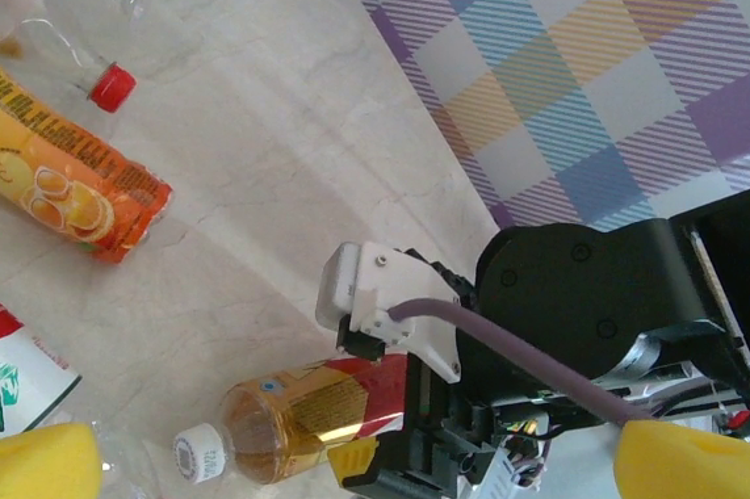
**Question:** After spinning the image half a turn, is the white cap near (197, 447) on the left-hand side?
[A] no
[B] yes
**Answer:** [A]

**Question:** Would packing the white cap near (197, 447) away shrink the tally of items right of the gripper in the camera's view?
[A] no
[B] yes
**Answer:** [A]

